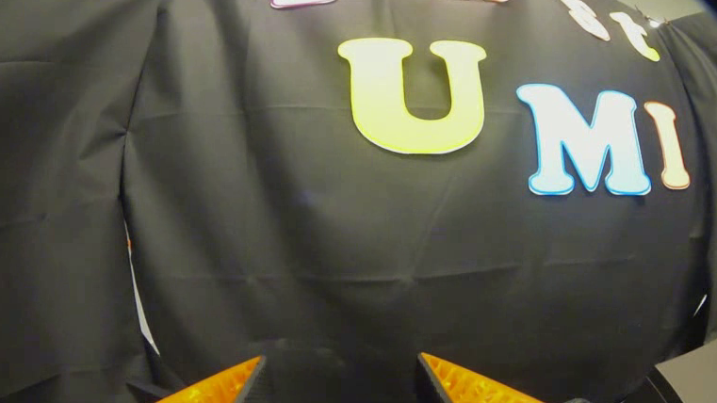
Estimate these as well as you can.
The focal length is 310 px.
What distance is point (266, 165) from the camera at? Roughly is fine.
59 centimeters
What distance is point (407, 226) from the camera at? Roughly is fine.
60 centimeters
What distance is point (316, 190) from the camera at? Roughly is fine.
60 centimeters
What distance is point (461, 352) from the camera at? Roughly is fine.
59 centimeters
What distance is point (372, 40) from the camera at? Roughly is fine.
61 centimeters
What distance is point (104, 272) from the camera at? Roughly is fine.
43 centimeters
